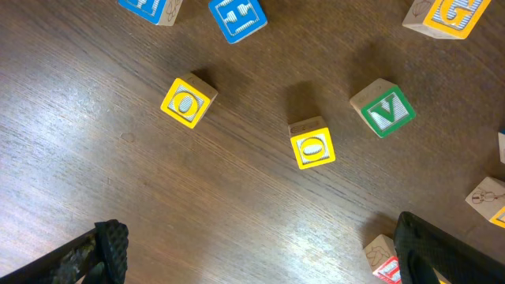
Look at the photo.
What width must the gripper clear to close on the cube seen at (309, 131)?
~3.0 centimeters
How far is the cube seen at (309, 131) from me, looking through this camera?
~20.1 centimeters
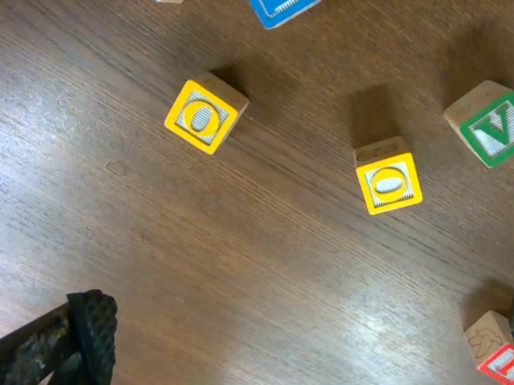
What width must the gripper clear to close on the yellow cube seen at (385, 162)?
~3.0 centimeters
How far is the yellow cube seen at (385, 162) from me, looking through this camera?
~19.9 centimeters
